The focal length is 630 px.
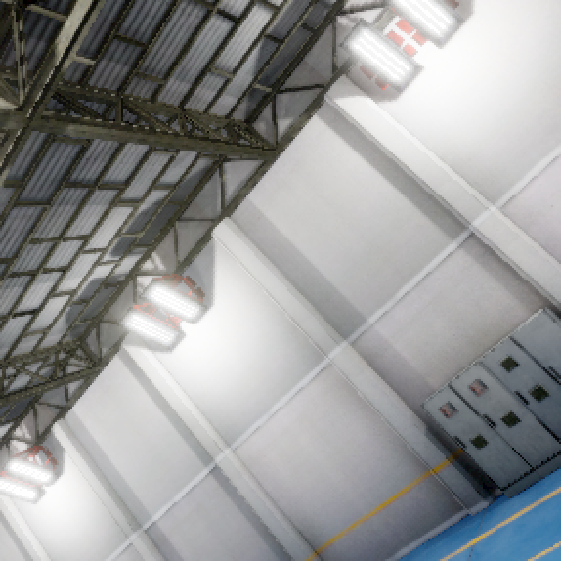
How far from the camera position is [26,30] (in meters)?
7.69

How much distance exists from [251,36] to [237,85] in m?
1.20

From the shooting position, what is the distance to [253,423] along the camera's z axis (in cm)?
1513

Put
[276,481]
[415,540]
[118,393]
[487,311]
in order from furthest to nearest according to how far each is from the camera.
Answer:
[118,393]
[276,481]
[415,540]
[487,311]

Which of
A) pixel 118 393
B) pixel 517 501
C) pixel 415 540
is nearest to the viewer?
pixel 517 501

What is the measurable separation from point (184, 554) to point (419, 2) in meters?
13.9

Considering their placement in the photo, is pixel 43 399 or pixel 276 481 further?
pixel 43 399

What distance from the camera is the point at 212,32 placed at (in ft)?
35.7

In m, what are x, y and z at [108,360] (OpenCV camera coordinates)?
(-4.82, 2.23, 16.63)

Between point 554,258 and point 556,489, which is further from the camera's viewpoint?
point 554,258

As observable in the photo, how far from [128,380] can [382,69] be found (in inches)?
385

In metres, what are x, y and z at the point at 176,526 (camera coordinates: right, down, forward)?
(-2.85, 6.61, 16.34)

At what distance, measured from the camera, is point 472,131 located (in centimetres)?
1272

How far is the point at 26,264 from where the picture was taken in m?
12.0

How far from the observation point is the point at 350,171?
13629 mm

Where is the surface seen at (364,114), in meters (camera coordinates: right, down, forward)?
(1.51, -3.29, 13.17)

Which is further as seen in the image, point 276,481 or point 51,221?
point 276,481

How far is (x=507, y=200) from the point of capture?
12.6 metres

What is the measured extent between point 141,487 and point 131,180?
8865 mm

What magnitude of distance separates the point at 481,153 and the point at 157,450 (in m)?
10.4

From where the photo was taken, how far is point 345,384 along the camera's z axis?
14.2 metres

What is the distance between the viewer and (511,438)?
12370mm

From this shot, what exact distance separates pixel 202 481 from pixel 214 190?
7393 millimetres
